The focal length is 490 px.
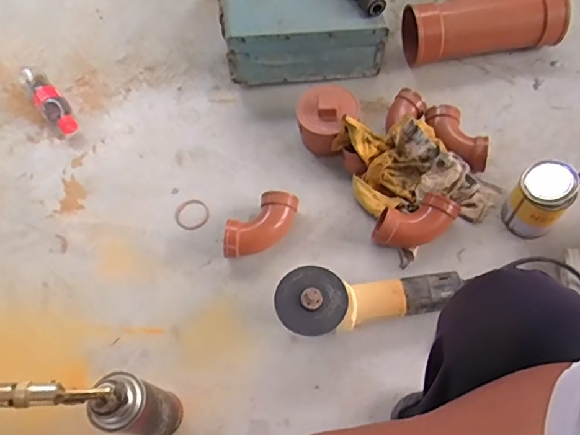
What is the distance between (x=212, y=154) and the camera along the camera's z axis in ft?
3.022

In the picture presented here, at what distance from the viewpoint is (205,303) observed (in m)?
0.778

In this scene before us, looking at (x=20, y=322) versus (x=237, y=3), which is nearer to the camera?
(x=20, y=322)

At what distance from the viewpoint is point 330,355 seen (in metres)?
0.719

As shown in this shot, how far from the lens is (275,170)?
2.920ft

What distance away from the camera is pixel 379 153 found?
83.6 centimetres

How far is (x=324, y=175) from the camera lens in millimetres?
879

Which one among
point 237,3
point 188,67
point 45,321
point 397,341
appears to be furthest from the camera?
point 188,67

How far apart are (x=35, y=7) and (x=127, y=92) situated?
14.11 inches

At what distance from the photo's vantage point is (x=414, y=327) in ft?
2.353

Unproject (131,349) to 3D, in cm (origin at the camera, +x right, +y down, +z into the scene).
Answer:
(-24.1, 20.1, 75.9)

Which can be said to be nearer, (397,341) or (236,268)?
(397,341)

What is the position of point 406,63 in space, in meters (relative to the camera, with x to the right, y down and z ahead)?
(0.239, -0.314, 0.986)

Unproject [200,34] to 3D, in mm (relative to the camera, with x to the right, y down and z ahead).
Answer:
(-192, -393, 1064)

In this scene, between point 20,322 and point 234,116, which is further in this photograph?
point 234,116

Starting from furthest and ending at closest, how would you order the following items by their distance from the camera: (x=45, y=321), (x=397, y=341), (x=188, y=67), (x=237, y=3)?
(x=188, y=67) > (x=237, y=3) > (x=45, y=321) > (x=397, y=341)

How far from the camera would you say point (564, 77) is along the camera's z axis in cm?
88.3

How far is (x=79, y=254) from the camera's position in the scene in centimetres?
83.7

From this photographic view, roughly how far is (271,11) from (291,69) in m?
0.109

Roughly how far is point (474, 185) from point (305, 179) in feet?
0.953

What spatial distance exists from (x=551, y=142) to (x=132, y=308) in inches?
30.54

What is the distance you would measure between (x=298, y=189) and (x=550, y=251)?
0.426 meters

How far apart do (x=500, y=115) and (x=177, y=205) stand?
2.017 feet
